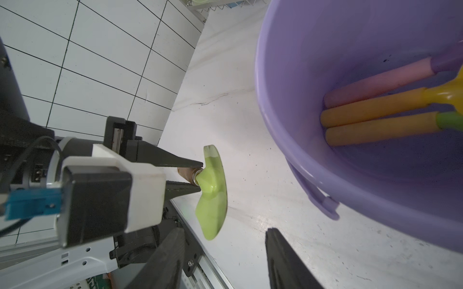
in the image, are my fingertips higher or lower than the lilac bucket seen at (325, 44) lower
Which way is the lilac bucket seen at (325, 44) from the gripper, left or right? right
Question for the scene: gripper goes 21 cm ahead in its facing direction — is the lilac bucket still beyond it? no
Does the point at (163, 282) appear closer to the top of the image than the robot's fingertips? no
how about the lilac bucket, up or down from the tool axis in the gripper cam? up
